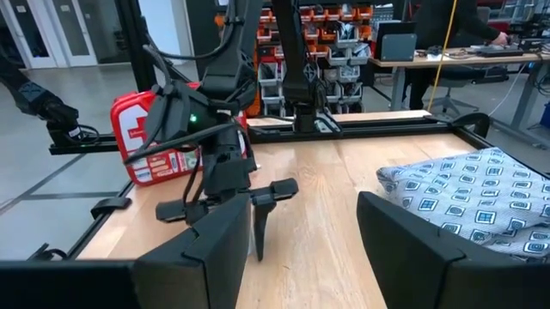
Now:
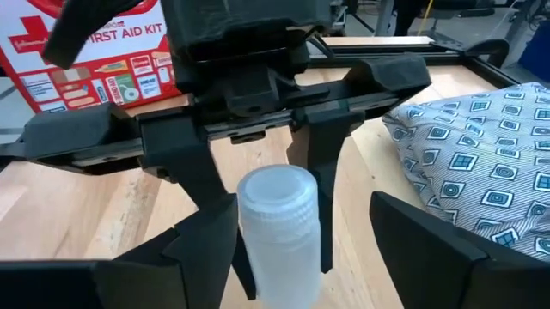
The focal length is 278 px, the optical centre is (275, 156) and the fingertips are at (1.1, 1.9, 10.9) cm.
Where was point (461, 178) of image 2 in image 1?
[426, 215]
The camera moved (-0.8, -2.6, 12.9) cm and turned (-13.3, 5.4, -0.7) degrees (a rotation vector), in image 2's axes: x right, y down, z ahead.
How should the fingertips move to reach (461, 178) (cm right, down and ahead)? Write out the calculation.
Match in image 1: (426, 215)
Lens distortion: small
Without the rotation = (426, 215) rotated by (13.3, -5.4, 0.7) degrees = (390, 150)
Disparity in x = 390 − 461 = -71 px
Pixels from centre = 390 − 275 = 115 px
Depth = (focal length × move right − pixels from centre × move ahead) / disparity = (278 × (-0.8) − 115 × 12.9) / (-71) = (-222.4 − 1483.5) / (-71) = -1705.9 / (-71) = 24.0 cm
Right of the camera = (x − centre x) × depth / focal length = (461 − 275) × 24.0 / 278 = 16.1 cm
Down from the camera = (y − centre y) × depth / focal length = (178 − 156) × 24.0 / 278 = 1.9 cm
From the fingertips = (right, down, depth) − fingertips = (16.1, 1.9, 24.0) − (1.1, 1.9, 10.9) = (15.0, 0.0, 13.1) cm
Between the fingers? no
